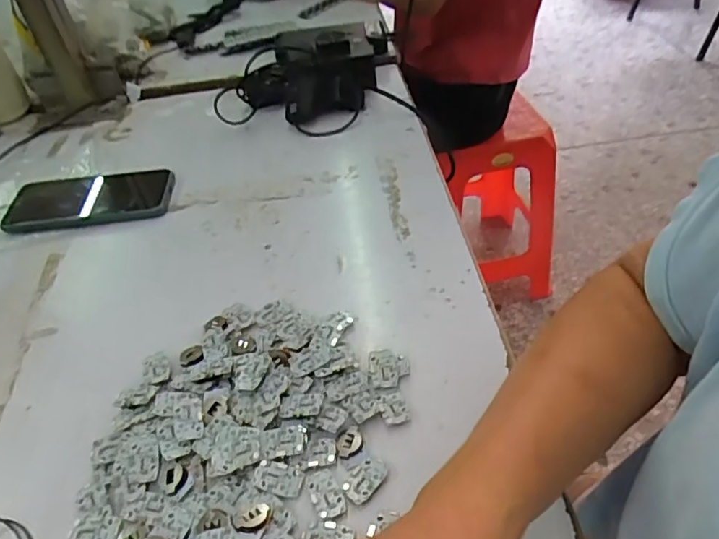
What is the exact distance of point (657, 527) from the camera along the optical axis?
25.3 cm

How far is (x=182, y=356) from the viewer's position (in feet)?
1.353

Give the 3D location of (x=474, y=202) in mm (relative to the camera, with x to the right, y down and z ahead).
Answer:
(341, -197, 1629)

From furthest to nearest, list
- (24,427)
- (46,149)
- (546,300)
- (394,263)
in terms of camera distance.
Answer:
(546,300) > (46,149) > (394,263) > (24,427)

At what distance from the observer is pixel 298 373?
1.263 ft

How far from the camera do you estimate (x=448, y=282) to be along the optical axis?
0.449m

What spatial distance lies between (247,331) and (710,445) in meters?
0.307

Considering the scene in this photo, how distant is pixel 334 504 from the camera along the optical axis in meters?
0.325

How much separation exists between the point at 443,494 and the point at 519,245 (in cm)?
154.0

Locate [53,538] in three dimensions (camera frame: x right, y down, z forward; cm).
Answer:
(-18.1, 15.9, 32.8)

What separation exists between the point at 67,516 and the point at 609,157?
6.907ft

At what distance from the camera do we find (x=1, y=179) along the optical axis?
620mm

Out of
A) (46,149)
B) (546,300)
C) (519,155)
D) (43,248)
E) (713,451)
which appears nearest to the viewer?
(713,451)

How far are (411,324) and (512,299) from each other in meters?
1.087

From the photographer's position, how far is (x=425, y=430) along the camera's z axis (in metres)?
0.356

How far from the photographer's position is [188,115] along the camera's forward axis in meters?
0.689

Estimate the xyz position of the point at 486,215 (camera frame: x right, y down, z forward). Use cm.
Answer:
(39.8, -16.8, 171.6)

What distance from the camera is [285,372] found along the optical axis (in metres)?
0.386

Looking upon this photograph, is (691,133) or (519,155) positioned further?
(691,133)

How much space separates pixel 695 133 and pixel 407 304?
7.294ft

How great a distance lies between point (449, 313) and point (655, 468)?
0.616ft

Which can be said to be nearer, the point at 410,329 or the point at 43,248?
the point at 410,329

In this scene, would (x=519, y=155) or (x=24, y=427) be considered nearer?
(x=24, y=427)
